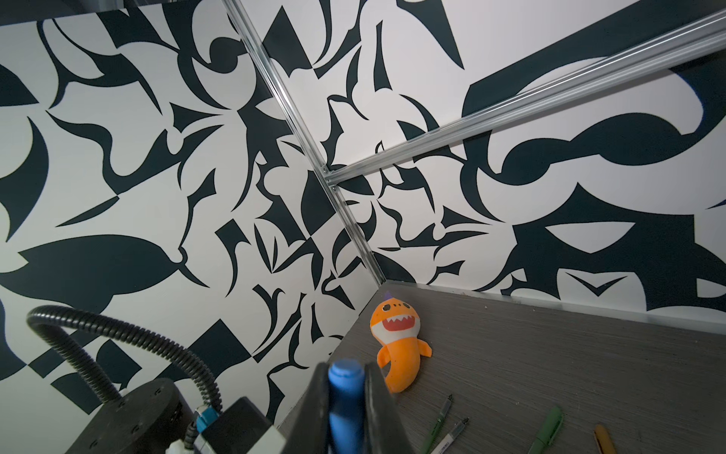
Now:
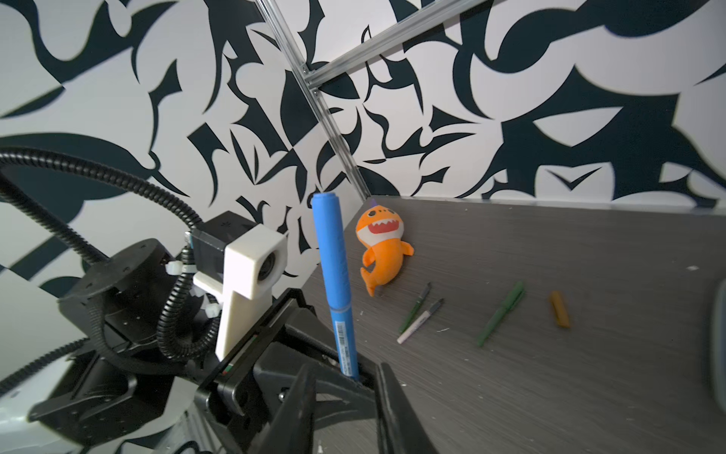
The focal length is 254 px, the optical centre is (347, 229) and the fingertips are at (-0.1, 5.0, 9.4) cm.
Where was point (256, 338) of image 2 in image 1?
out of view
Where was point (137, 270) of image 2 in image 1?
[145, 435]
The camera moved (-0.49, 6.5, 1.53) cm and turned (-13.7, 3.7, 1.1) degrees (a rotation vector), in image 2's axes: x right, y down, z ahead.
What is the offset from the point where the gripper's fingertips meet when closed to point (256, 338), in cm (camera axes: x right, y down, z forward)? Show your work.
Same point in image 1: out of view, so can't triangulate
Depth by eye ≈ 17.7 cm
Right of the camera ≈ -6.2 cm
Down from the camera ≈ 7.1 cm
From the fingertips = (right, down, depth) - fingertips = (-6.2, 7.1, 17.7) - (-0.1, 5.0, 9.4) = (-6.1, 2.1, 8.3) cm
Between the fingers? no
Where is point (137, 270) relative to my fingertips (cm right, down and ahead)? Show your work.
Same point in image 1: (145, 435)
Lens distortion: small, but non-square pixels can throw off triangulation
Depth by eye ≈ 18.0 cm
Right of the camera ≈ -14.8 cm
Down from the camera ≈ 2.7 cm
From the fingertips = (right, down, depth) - fingertips = (-14.8, 2.7, 18.0) - (-0.1, 5.0, 9.4) = (-14.7, -2.3, 8.6) cm
Between the fingers? no
